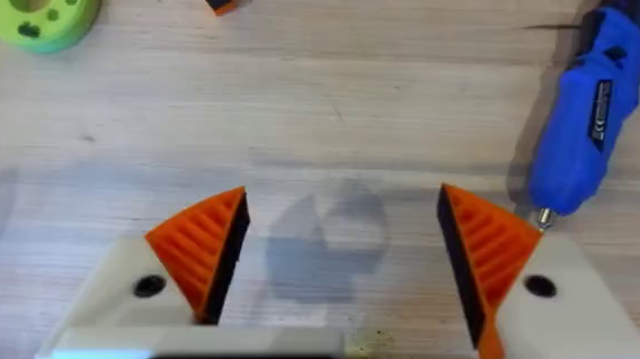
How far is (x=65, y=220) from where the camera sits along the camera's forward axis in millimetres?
339

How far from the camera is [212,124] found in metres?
0.337

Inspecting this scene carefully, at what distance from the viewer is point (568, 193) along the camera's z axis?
0.913ft

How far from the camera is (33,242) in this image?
34.0cm

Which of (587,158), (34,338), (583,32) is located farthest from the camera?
(34,338)

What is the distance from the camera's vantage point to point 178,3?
0.346 metres

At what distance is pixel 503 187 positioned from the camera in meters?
0.320

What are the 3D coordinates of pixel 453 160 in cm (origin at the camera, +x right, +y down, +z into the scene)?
(10.6, -1.5, 32.4)

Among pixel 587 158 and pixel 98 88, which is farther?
pixel 98 88

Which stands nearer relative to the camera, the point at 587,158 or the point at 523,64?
the point at 587,158

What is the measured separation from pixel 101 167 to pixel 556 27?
0.385 metres

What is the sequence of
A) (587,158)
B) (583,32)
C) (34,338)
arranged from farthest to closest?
(34,338) → (583,32) → (587,158)

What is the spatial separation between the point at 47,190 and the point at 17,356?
0.432 ft

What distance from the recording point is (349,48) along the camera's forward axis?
33.5 cm

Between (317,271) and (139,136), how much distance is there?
0.181 m

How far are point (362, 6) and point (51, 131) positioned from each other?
27.5 cm

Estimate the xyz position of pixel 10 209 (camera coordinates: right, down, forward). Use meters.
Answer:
(-0.250, 0.025, 0.343)

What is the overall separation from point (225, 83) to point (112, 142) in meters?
0.104

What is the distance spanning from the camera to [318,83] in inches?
13.17

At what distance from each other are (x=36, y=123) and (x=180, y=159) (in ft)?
0.408

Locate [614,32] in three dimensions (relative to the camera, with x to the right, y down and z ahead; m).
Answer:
(0.212, -0.106, 0.287)

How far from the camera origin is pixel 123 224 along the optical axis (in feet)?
1.104
